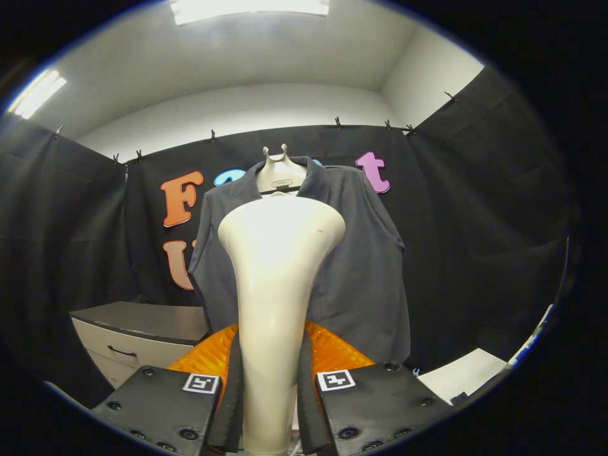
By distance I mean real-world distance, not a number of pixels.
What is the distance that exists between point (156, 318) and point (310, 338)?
0.65m

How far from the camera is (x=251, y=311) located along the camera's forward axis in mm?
104

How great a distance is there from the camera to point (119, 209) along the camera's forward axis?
98.8 cm

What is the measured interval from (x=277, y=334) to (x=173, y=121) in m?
2.33

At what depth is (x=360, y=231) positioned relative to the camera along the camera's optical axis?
18.94 inches

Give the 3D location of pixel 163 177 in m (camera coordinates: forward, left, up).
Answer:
(1.158, 0.948, 0.424)

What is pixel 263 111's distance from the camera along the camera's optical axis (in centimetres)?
167.3

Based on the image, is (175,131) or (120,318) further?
(175,131)

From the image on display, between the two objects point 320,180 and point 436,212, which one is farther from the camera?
point 436,212

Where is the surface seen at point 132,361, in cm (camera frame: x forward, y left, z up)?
(33.7, 51.0, -48.9)

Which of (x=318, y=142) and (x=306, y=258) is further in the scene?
(x=318, y=142)

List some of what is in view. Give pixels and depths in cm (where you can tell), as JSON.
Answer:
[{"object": "grey cabinet", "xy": [137, 332], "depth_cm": 35.7}, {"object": "dark grey short-sleeved shirt", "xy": [360, 265], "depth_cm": 45.9}, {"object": "pale hanger form", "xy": [281, 171]}, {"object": "cream garment steamer", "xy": [275, 272], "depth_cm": 11.3}]

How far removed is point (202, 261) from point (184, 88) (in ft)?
7.86

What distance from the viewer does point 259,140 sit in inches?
48.69

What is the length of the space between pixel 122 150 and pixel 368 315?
8.368 ft

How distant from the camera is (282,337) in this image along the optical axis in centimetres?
9.4

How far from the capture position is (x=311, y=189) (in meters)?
0.50

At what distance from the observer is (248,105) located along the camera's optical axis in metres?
1.67
